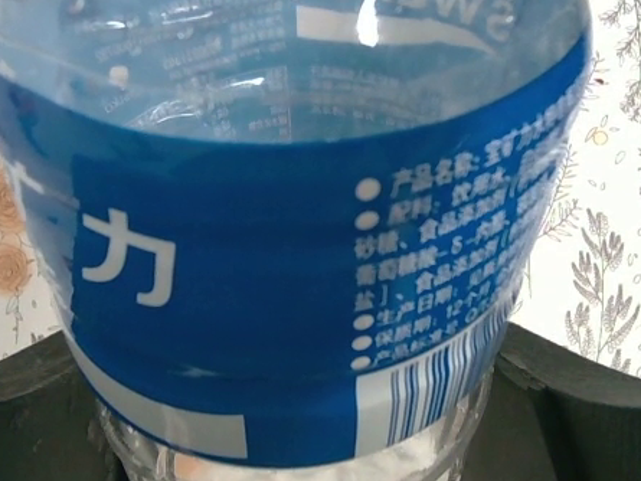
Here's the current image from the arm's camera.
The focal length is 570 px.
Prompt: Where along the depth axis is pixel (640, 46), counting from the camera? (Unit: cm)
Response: Depth: 30.2 centimeters.

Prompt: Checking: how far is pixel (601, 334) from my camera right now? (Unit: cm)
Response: Depth: 30.2 centimeters.

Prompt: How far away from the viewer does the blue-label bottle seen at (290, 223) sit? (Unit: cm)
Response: Depth: 4.9 centimeters.

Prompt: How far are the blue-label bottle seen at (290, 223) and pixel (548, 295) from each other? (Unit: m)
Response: That's roughly 0.284 meters.

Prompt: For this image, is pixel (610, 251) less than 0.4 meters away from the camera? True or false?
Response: True.

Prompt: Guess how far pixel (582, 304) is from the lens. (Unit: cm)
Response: Its depth is about 30.3 centimeters.

